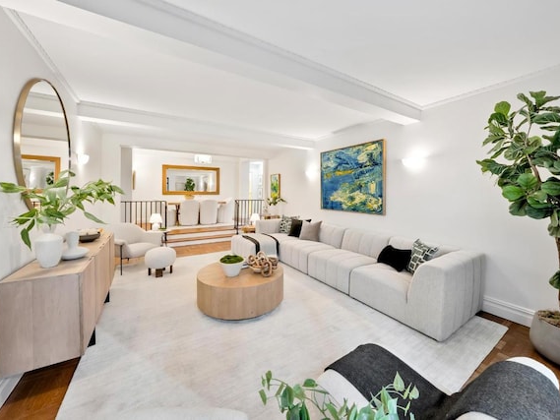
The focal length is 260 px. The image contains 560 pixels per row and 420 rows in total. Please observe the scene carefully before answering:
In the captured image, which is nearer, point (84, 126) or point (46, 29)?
point (46, 29)

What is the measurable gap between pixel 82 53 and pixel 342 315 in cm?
380

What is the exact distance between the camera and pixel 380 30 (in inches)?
78.2

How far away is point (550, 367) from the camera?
6.71ft

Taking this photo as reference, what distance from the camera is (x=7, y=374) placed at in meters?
1.74

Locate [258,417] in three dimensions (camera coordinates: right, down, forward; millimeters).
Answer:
(-133, 1302, 1602)

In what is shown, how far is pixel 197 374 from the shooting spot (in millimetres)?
1981

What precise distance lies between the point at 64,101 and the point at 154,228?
9.67 ft

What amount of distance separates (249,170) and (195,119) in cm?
579

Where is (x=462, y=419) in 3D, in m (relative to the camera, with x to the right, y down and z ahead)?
(0.58, 0.66, 0.79)

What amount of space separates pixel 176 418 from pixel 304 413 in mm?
699

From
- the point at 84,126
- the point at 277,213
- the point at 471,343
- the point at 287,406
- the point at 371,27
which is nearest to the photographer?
the point at 287,406

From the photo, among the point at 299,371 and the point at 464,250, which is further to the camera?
the point at 464,250

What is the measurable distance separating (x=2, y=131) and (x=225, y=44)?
5.65ft

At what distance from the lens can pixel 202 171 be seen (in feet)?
32.6

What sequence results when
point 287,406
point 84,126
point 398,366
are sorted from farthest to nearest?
point 84,126, point 398,366, point 287,406

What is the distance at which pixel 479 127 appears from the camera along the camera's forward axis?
298 cm

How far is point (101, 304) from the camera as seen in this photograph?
8.55 feet

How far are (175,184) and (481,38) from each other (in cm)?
938

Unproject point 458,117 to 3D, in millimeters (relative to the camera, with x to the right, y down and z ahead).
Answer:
(2262, -1171, 3174)

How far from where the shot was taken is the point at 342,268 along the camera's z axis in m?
3.50

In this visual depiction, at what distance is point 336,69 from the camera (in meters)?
2.64

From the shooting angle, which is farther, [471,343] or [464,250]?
[464,250]
